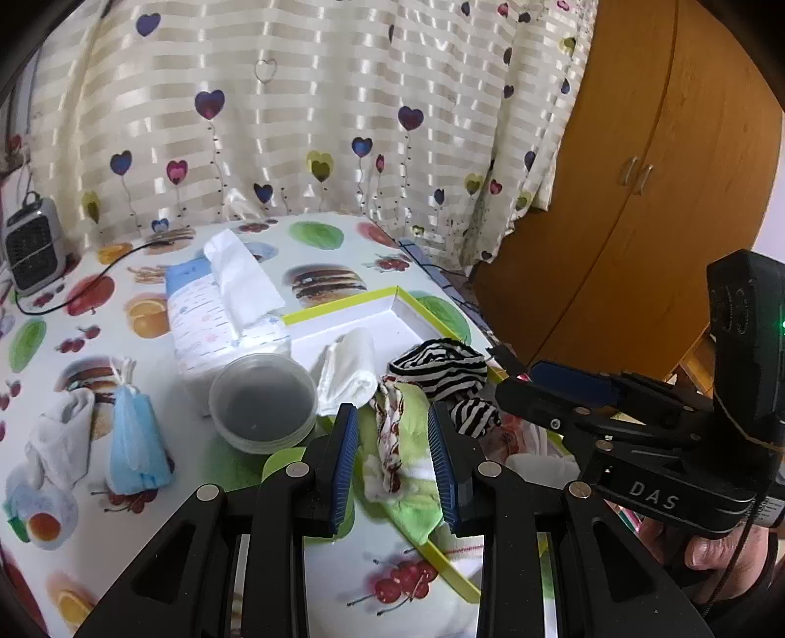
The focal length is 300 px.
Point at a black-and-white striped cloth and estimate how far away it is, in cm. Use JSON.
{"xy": [448, 371], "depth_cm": 25.3}
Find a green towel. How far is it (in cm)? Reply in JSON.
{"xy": [415, 510], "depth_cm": 14.8}
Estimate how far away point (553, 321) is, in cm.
90.2
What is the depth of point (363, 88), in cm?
45.5
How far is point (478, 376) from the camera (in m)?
0.26
